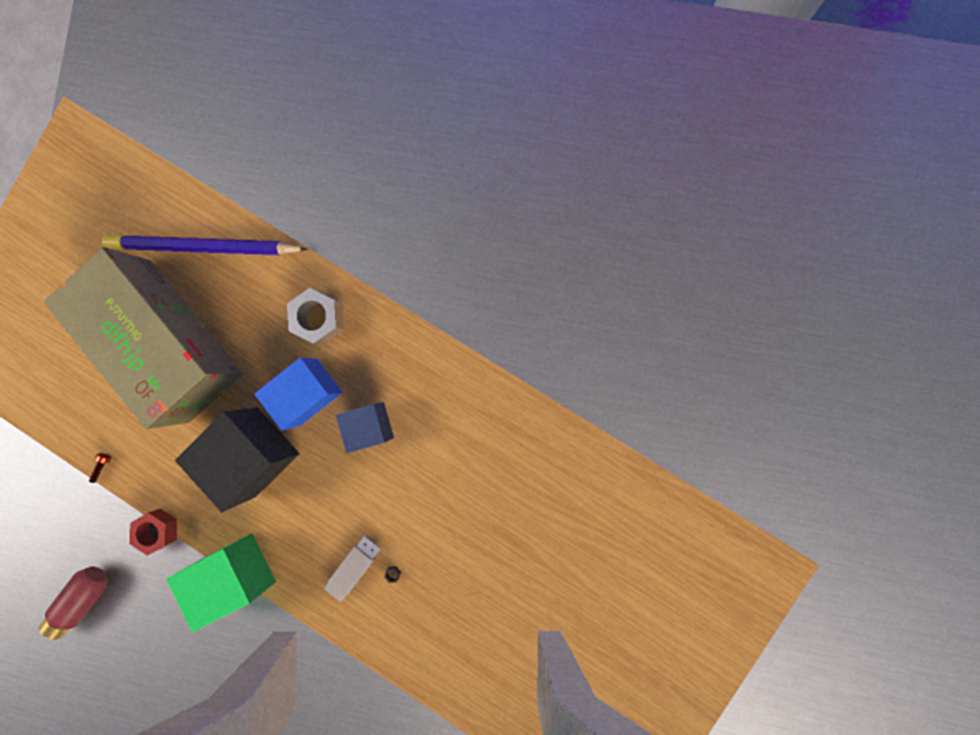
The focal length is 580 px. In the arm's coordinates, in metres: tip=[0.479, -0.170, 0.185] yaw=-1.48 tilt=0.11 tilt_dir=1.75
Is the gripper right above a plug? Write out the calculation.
Plug: at (353, 568)
Spot straight below the gripper: (505, 453)
Error right in the image ≈ -0.101 m
Error up in the image ≈ -0.078 m
Image right, in the arm's axes = (cos(yaw), sin(yaw)) = (cos(-1.48), sin(-1.48)) = (0.091, -0.996)
Image up, in the arm's axes = (-sin(yaw), cos(yaw)) = (0.996, 0.091)
Move = error right × image right + error up × image up = -0.101 × (0.091, -0.996) + (-0.078) × (0.996, 0.091) = (-0.087, 0.093) m
Target = tip + move = (0.479, -0.170) + (-0.087, 0.093) = (0.392, -0.077) m
Distance to move = √((-0.087)² + 0.093²) = 0.127 m
Lined up (within 0.02 m)? 0.127 ≥ 0.02, so no
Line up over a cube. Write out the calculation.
Cube: at (237, 458)
Spot straight below the gripper: (505, 453)
Error right in the image ≈ -0.164 m
Error up in the image ≈ 0.000 m
Image right, in the arm's axes = (cos(yaw), sin(yaw)) = (cos(-1.48), sin(-1.48)) = (0.091, -0.996)
Image up, in the arm's axes = (-sin(yaw), cos(yaw)) = (0.996, 0.091)
Move = error right × image right + error up × image up = -0.164 × (0.091, -0.996) + 0.000 × (0.996, 0.091) = (-0.015, 0.163) m
Target = tip + move = (0.479, -0.170) + (-0.015, 0.163) = (0.464, -0.007) m
Distance to move = √((-0.015)² + 0.163²) = 0.164 m
Already lined up (within 0.02 m)? 0.164 ≥ 0.02, so no
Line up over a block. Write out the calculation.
Block: at (365, 426)
Spot straight below the gripper: (505, 453)
Error right in the image ≈ -0.089 m
Error up in the image ≈ 0.018 m
Image right, in the arm's axes = (cos(yaw), sin(yaw)) = (cos(-1.48), sin(-1.48)) = (0.091, -0.996)
Image up, in the arm's axes = (-sin(yaw), cos(yaw)) = (0.996, 0.091)
Move = error right × image right + error up × image up = -0.089 × (0.091, -0.996) + 0.018 × (0.996, 0.091) = (0.010, 0.090) m
Target = tip + move = (0.479, -0.170) + (0.010, 0.090) = (0.489, -0.080) m
Distance to move = √(0.010² + 0.090²) = 0.091 m
Already lined up (within 0.02 m)? 0.091 ≥ 0.02, so no
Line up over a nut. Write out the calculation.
Nut: at (389, 579)
Spot straight below the gripper: (505, 453)
Error right in the image ≈ -0.077 m
Error up in the image ≈ -0.087 m
Image right, in the arm's axes = (cos(yaw), sin(yaw)) = (cos(-1.48), sin(-1.48)) = (0.091, -0.996)
Image up, in the arm's axes = (-sin(yaw), cos(yaw)) = (0.996, 0.091)
Move = error right × image right + error up × image up = -0.077 × (0.091, -0.996) + (-0.087) × (0.996, 0.091) = (-0.094, 0.069) m
Target = tip + move = (0.479, -0.170) + (-0.094, 0.069) = (0.385, -0.101) m
Distance to move = √((-0.094)² + 0.069²) = 0.117 m
Already lined up (within 0.02 m)? 0.117 ≥ 0.02, so no
